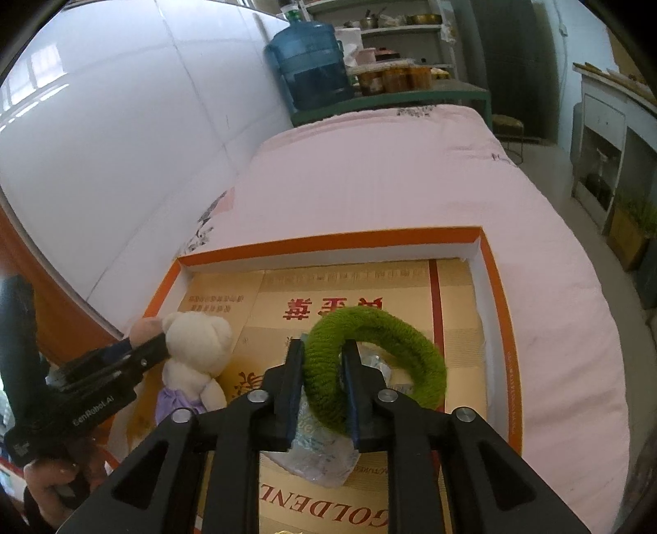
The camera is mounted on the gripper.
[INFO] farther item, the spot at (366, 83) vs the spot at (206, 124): the spot at (366, 83)
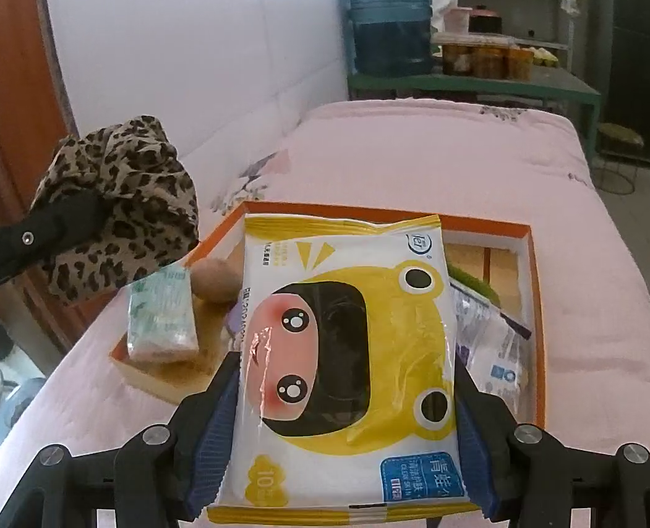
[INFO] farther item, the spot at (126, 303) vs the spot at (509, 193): the spot at (509, 193)
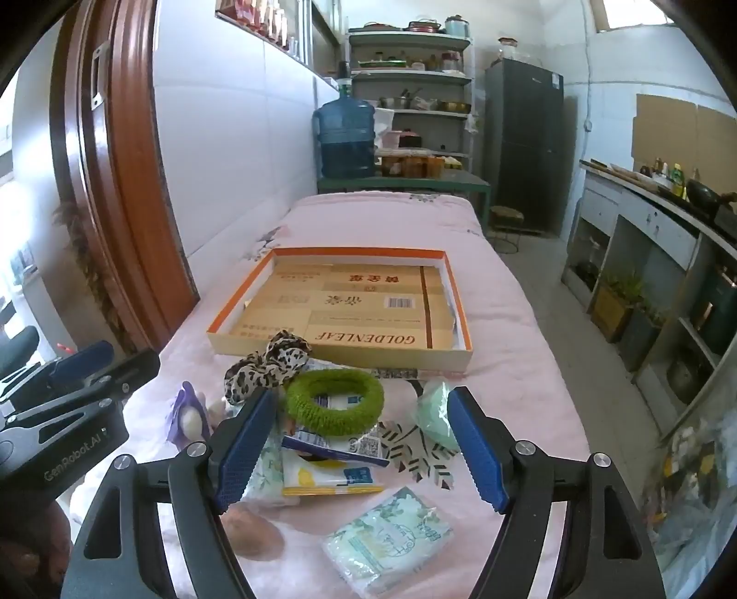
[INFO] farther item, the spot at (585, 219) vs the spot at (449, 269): the spot at (585, 219)
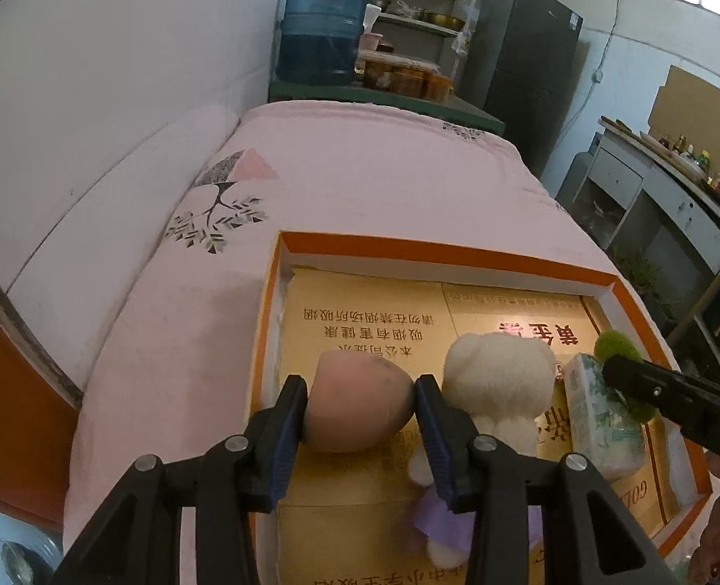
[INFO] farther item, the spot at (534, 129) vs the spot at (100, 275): the spot at (534, 129)
